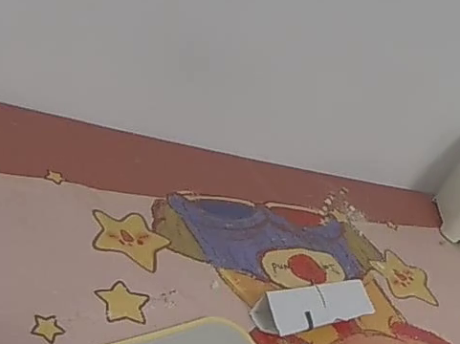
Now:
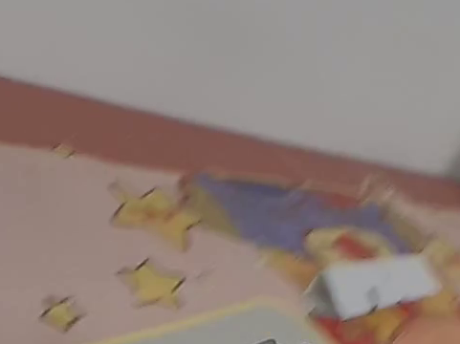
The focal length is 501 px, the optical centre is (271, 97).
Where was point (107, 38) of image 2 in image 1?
[95, 70]
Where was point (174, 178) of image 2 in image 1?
[149, 202]
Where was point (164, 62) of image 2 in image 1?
[147, 91]
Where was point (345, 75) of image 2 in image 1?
[315, 102]
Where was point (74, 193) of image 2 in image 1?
[61, 220]
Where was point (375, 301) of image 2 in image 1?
[311, 321]
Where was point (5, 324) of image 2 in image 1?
[4, 337]
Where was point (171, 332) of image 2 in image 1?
out of view
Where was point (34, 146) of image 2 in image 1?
[28, 174]
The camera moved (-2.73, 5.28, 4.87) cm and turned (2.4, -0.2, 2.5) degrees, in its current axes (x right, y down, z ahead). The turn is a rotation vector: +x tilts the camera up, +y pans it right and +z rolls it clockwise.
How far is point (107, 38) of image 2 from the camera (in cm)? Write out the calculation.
Match in image 1: (95, 70)
Lens distortion: too large to triangulate
Depth ≈ 42.7 cm
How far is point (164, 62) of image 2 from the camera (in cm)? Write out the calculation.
Match in image 1: (147, 91)
Lens distortion: small
Corrected for the turn = (147, 91) rotated by (-2.4, 0.2, -2.5) degrees = (149, 117)
Parallax in y = 117 − 62 = 55 px
Pixels from centre = 117 − 97 = 20 px
Depth = (focal length × move down − pixels from centre × move ahead) / parallax = (501 × 5.28 − 20 × 4.87) / 55 = (2645.28 − 97.4) / 55 = 2547.88 / 55 = 46.3 cm
